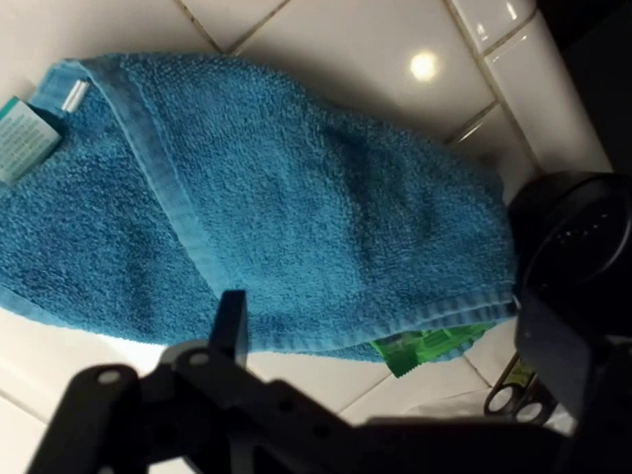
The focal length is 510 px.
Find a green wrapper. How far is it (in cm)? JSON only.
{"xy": [430, 346], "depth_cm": 27.0}
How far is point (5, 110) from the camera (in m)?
0.223
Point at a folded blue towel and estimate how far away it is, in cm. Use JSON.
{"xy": [272, 200], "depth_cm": 23.5}
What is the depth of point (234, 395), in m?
0.097
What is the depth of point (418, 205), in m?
0.245
